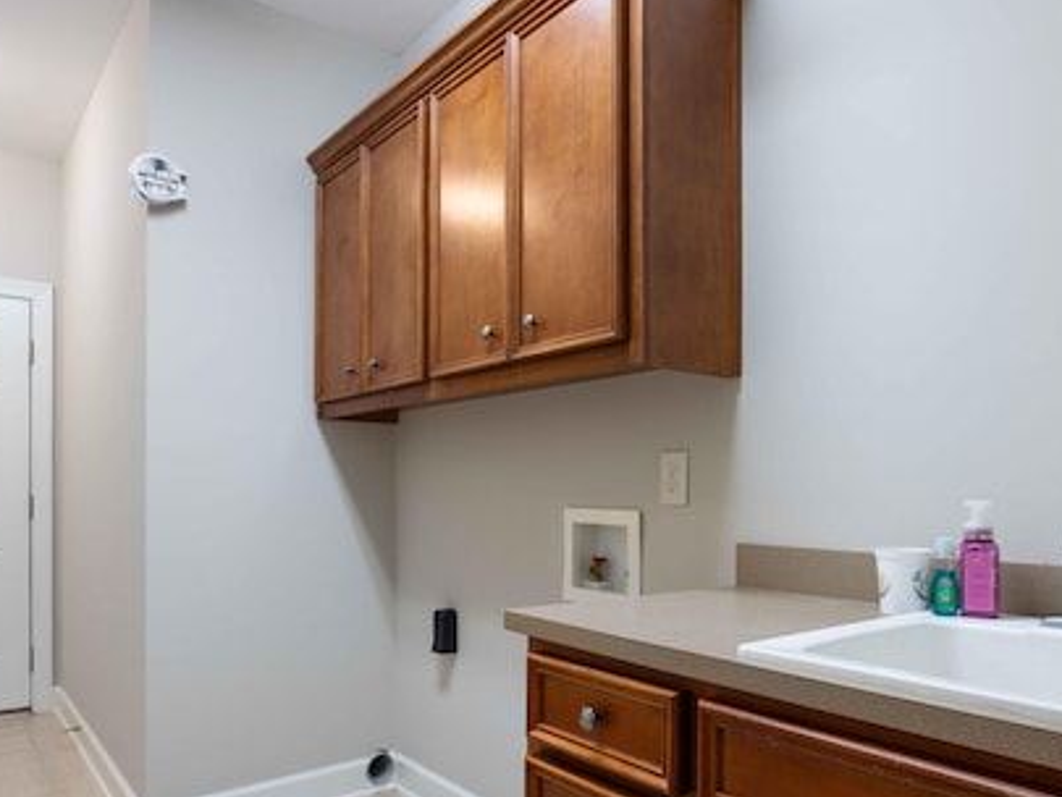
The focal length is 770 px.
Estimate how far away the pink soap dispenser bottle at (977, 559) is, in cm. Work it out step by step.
Endpoints: (977, 499), (981, 618)
Real span ≈ 18.1 cm
Span in pixels = √((981 − 977)² + (618 − 499)²) = 119 px
Depth = focal length × real span / span in pixels = 770 × 18.1 / 119 = 117.1 cm
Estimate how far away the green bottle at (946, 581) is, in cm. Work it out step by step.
Endpoints: (944, 536), (943, 616)
Real span ≈ 12.7 cm
Span in pixels = √((944 − 943)² + (616 − 536)²) = 80 px
Depth = focal length × real span / span in pixels = 770 × 12.7 / 80 = 122.2 cm
